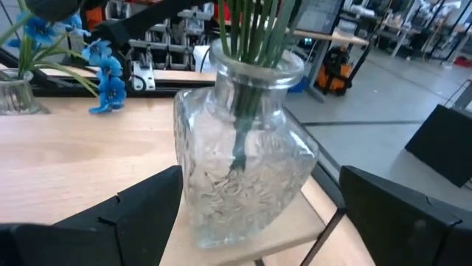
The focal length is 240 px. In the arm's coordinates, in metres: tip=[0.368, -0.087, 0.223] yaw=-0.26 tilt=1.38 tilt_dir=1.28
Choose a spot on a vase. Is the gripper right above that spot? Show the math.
Vase: pixel (238, 196)
Spot straight below the gripper: (260, 174)
Gap right in the image: about -0.006 m
Gap up in the image: about 0.006 m (measured in the arm's xy plane; from this camera angle, the point appears below the landing spot)
Image right, in the arm's axes = (cos(yaw), sin(yaw)) = (cos(-0.26), sin(-0.26)) = (0.966, -0.257)
Image up, in the arm's axes = (-sin(yaw), cos(yaw)) = (0.257, 0.966)
Move = gap right * image right + gap up * image up = -0.006 * (0.966, -0.257) + 0.006 * (0.257, 0.966) = (-0.004, 0.007) m
Target = tip + move = (0.368, -0.087) + (-0.004, 0.007) = (0.364, -0.080) m
Distance to move = sqrt((-0.004)^2 + 0.007^2) = 0.008 m
Lined up (within 0.02 m)? 0.008 < 0.02, so yes
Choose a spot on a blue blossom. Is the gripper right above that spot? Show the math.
Blue blossom: pixel (97, 51)
Spot straight below the gripper: (260, 174)
Gap right in the image: about -0.159 m
Gap up in the image: about 0.179 m
Image right, in the arm's axes = (cos(yaw), sin(yaw)) = (cos(-0.26), sin(-0.26)) = (0.966, -0.257)
Image up, in the arm's axes = (-sin(yaw), cos(yaw)) = (0.257, 0.966)
Move = gap right * image right + gap up * image up = -0.159 * (0.966, -0.257) + 0.179 * (0.257, 0.966) = (-0.108, 0.214) m
Target = tip + move = (0.368, -0.087) + (-0.108, 0.214) = (0.260, 0.127) m
Distance to move = sqrt((-0.108)^2 + 0.214^2) = 0.240 m
Lined up (within 0.02 m)? 0.240 >= 0.02, so no
